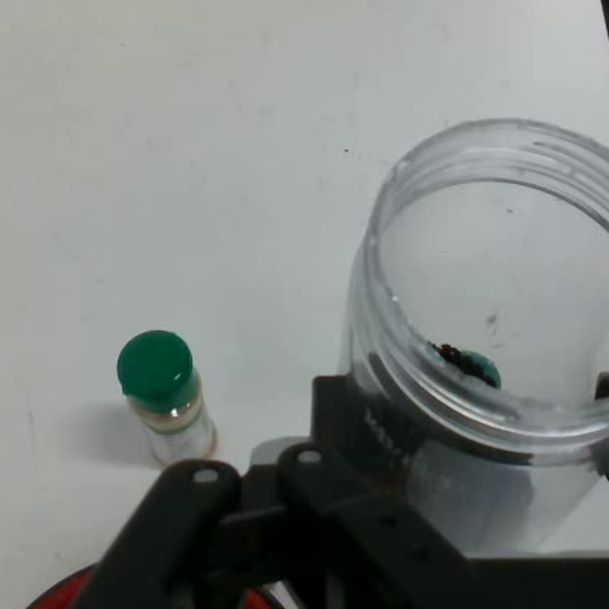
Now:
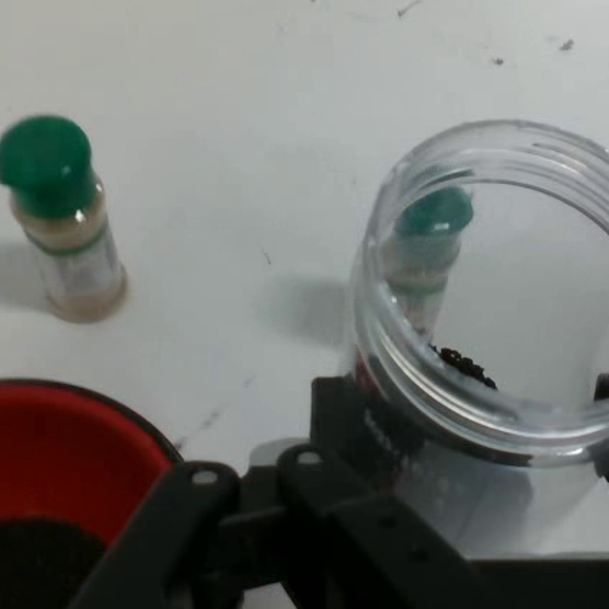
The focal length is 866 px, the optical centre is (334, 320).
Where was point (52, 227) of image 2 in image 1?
[163, 418]
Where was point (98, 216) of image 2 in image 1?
[198, 400]
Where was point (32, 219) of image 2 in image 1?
[147, 413]
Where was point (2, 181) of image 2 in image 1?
[125, 391]
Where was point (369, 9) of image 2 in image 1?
[396, 156]
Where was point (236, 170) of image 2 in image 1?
[296, 321]
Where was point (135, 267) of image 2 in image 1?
[221, 419]
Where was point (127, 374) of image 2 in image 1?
hidden
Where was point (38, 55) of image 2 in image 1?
[119, 228]
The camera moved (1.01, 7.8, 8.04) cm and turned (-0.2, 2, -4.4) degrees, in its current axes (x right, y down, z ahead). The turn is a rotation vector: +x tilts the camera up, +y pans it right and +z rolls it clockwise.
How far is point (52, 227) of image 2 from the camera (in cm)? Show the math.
Same point in image 1: (163, 418)
Lens distortion: small
Corrected for the turn = (163, 418) rotated by (0.2, -2, 4.4) degrees = (124, 401)
Disparity in y = 401 - 227 = 174 px
Pixels from centre = 401 - 320 = 81 px
Depth = (focal length * move down - pixels from centre * move ahead) / disparity = (866 * 7.8 - 81 * 8.04) / 174 = (6754.8 - 651.24) / 174 = 6103.56 / 174 = 35.1 cm
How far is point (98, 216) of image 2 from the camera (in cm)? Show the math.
Same point in image 1: (198, 400)
Lens distortion: small
Corrected for the turn = (198, 400) rotated by (0.2, -2, 4.4) degrees = (161, 386)
Disparity in y = 386 - 216 = 170 px
Pixels from centre = 386 - 320 = 66 px
Depth = (focal length * move down - pixels from centre * move ahead) / disparity = (866 * 7.8 - 66 * 8.04) / 170 = (6754.8 - 530.64) / 170 = 6224.16 / 170 = 36.6 cm
